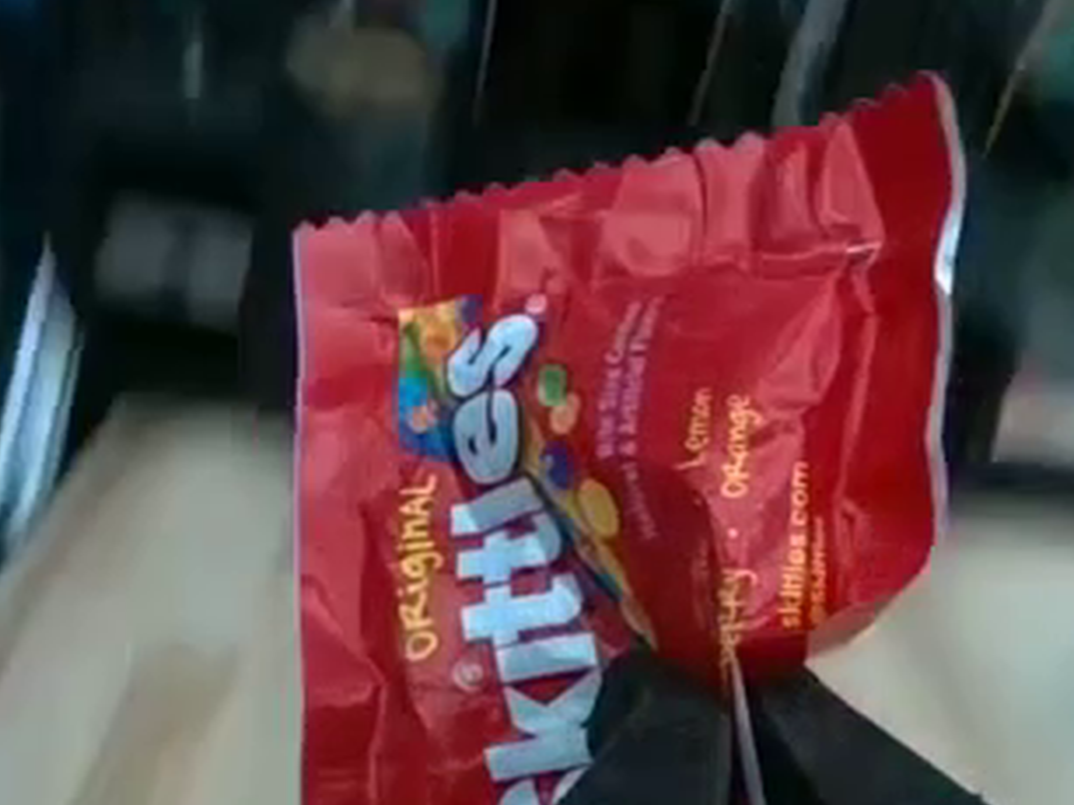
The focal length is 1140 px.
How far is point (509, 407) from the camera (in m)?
0.118
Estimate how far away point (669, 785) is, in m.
0.077
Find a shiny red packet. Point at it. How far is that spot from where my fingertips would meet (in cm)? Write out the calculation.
Where the fingertips would meet: pixel (755, 720), depth ~ 10.9 cm
Shiny red packet: pixel (620, 467), depth ~ 10.8 cm
Forward = object depth - fingertip depth = 10.8 - 10.9 = -0.1 cm
Right of the fingertips ~ -1.3 cm
Down from the fingertips ~ -2.4 cm
Distance = sqrt(forward**2 + right**2 + down**2) = sqrt((-0.1)**2 + (-1.3)**2 + (-2.4)**2) = 2.7 cm
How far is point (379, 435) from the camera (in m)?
0.122
